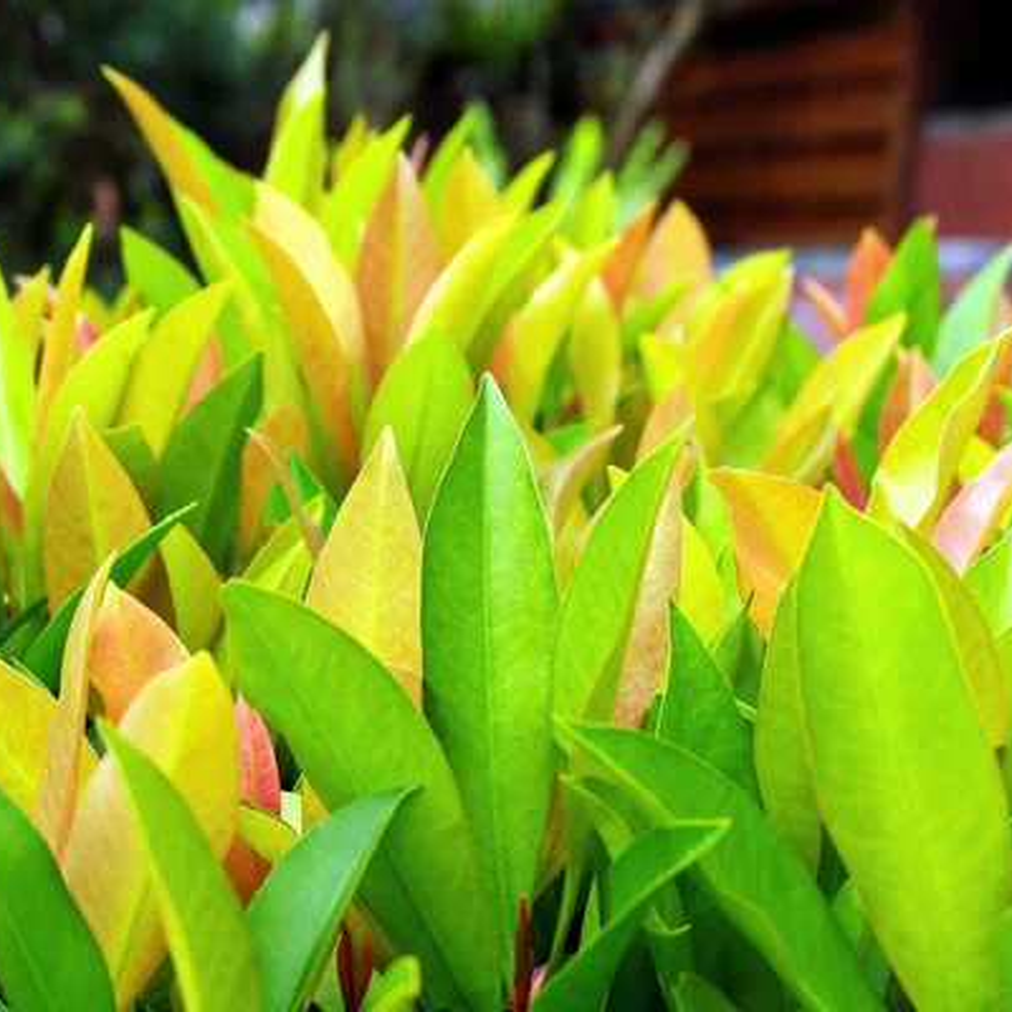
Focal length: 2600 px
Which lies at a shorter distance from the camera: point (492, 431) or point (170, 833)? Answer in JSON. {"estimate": "point (170, 833)"}
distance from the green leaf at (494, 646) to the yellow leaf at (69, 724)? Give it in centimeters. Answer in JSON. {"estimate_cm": 5.6}
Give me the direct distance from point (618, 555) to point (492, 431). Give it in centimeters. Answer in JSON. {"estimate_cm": 2.6}
